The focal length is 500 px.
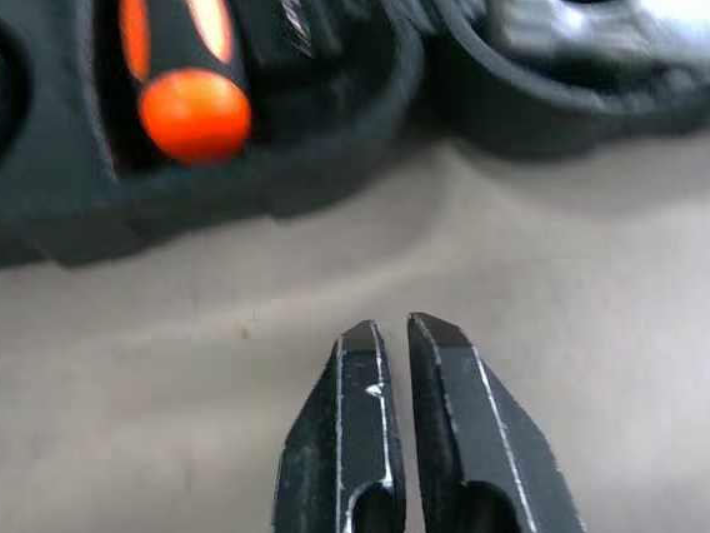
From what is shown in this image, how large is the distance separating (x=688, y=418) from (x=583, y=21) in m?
0.089

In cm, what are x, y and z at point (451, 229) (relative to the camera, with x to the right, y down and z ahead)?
(2.3, -0.9, 11.8)

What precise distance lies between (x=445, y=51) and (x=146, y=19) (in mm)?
64

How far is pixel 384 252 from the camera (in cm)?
11.4

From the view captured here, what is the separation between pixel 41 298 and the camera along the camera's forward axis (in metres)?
0.103

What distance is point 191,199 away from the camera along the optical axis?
91 millimetres

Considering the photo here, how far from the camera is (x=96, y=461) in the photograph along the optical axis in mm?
91

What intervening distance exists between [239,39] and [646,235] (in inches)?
4.16

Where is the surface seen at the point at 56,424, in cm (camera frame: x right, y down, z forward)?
(-5.8, 3.1, 9.4)

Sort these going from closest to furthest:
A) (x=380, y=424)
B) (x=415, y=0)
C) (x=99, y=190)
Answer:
1. (x=380, y=424)
2. (x=99, y=190)
3. (x=415, y=0)

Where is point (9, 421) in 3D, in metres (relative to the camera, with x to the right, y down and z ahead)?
(-0.067, 0.030, 0.093)

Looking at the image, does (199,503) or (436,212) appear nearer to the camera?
(199,503)

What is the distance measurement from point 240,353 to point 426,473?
0.048 metres

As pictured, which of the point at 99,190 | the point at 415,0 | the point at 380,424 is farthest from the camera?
the point at 415,0

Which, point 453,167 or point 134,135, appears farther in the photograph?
point 453,167

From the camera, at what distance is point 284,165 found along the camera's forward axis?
0.296 ft

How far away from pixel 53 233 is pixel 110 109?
0.028 metres

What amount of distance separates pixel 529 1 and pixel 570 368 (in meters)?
0.083

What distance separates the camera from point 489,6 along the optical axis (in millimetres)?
114

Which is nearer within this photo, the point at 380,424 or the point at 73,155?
the point at 380,424

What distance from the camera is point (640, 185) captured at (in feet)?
0.409

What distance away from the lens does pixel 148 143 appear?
0.344ft

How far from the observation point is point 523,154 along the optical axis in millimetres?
123
